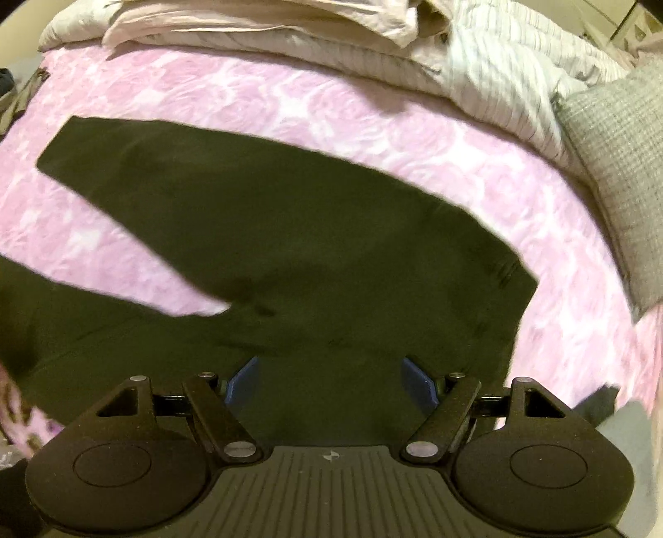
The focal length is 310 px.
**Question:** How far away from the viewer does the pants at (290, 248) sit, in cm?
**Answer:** around 32.7 cm

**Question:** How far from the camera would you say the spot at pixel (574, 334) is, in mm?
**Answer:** around 312 mm

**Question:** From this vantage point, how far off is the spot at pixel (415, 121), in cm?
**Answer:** around 40.4 cm

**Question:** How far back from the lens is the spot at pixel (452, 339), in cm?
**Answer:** around 30.0 cm

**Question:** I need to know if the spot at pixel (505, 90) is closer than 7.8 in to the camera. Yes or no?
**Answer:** no

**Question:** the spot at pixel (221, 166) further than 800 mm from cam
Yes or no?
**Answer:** no

